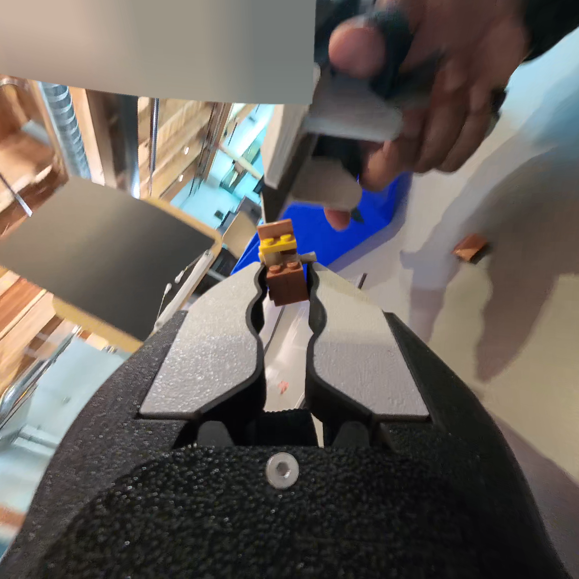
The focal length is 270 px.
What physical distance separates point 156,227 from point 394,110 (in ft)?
2.07

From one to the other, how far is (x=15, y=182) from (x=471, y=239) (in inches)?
161.27

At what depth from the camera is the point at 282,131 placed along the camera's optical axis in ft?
0.38

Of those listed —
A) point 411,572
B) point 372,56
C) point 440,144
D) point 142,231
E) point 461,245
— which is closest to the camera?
point 411,572

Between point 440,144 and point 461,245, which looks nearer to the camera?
point 440,144

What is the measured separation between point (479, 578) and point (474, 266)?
173 millimetres

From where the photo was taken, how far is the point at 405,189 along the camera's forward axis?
0.32 metres

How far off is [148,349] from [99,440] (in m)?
0.03

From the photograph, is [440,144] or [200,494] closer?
[200,494]

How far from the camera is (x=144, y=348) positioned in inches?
3.09

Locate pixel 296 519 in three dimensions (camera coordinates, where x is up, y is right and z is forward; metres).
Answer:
(-0.037, 0.001, 0.043)

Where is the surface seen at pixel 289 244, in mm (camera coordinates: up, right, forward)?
(19, 0, 116)

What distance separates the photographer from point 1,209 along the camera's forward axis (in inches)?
129.24

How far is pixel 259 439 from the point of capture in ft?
0.33

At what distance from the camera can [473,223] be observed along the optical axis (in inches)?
7.71

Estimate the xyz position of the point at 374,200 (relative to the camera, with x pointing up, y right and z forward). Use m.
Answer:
(0.096, 0.091, 0.287)

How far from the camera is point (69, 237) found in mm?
608

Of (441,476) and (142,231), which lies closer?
(441,476)

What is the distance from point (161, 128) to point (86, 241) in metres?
5.48

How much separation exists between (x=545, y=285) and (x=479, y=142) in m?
0.09

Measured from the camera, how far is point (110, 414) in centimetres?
6.2

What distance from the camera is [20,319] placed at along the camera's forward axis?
4725 millimetres

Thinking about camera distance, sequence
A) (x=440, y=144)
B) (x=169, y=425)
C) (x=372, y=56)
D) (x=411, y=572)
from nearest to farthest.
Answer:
1. (x=411, y=572)
2. (x=169, y=425)
3. (x=372, y=56)
4. (x=440, y=144)
